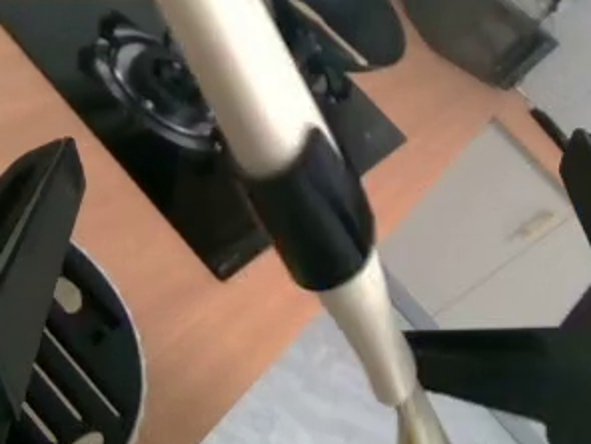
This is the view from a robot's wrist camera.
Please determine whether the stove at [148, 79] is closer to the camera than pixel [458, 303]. yes
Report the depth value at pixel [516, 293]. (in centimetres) 191.1 cm
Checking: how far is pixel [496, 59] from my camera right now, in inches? 72.0 in
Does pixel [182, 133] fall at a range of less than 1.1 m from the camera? yes
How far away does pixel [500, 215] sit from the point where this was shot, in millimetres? 1881 mm
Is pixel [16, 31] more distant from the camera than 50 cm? yes
